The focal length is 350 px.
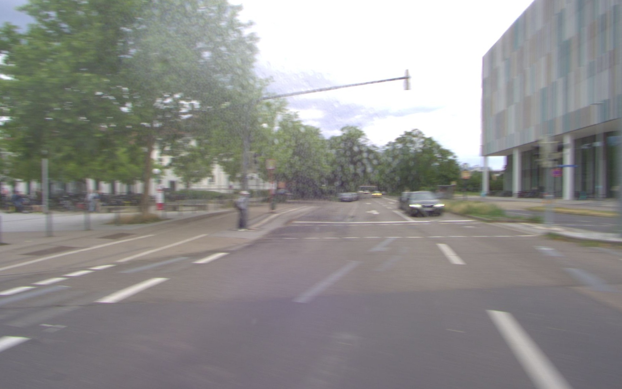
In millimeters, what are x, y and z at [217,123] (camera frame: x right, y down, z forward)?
(-5170, -3734, 19185)

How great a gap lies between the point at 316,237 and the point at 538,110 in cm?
5122

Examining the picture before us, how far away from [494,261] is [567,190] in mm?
46112

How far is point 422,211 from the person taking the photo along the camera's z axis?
20466mm

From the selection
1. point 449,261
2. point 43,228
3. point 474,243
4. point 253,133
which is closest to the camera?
point 449,261

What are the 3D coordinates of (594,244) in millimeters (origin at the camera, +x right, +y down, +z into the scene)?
(7336, 1250, 9167)

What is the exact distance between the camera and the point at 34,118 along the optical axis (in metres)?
11.7

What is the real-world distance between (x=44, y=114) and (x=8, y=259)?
5363mm

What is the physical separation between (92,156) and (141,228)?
524 centimetres

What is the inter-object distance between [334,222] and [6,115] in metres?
14.3

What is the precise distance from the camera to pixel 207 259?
842 centimetres

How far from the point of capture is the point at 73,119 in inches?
447

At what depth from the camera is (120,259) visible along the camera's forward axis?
8611mm

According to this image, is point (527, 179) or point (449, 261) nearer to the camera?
point (449, 261)

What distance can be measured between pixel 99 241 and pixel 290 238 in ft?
20.1

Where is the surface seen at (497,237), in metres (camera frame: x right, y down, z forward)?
(5.91, 1.33, 11.21)

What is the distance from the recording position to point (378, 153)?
8022 cm

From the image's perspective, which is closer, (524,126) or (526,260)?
(526,260)

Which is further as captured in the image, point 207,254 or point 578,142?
point 578,142

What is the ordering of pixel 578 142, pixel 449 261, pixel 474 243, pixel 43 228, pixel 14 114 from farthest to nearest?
pixel 578 142 → pixel 43 228 → pixel 14 114 → pixel 474 243 → pixel 449 261

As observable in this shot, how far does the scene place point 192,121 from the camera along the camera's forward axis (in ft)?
62.9

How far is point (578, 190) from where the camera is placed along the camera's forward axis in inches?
1905

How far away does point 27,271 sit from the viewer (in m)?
7.27
